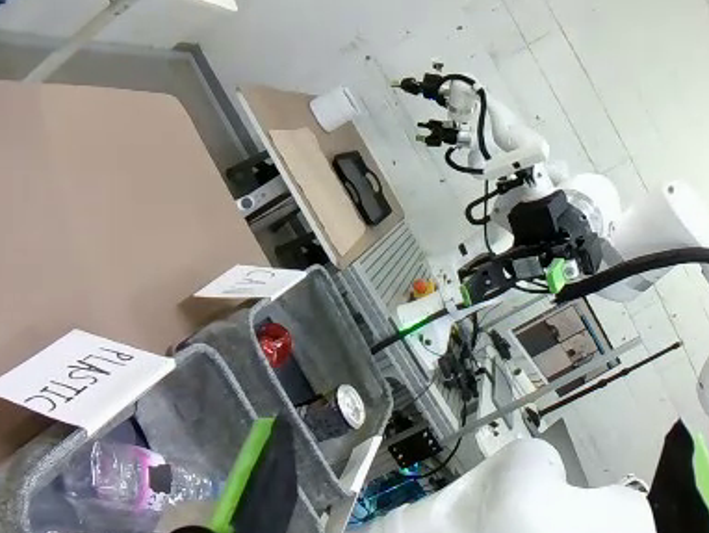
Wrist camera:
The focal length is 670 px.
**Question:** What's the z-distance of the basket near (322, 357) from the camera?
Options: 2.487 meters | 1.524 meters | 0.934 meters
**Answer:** 0.934 meters

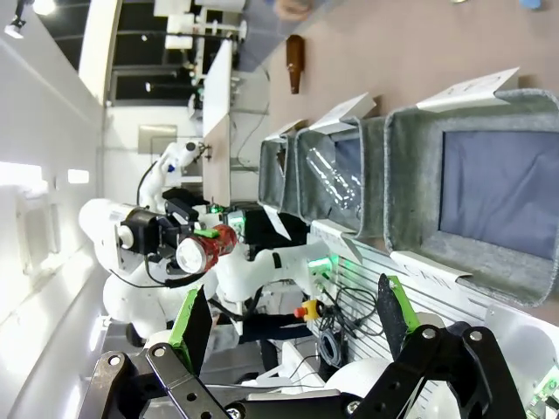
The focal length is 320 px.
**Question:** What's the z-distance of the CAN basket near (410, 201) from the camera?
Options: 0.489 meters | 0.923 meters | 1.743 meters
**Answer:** 0.489 meters

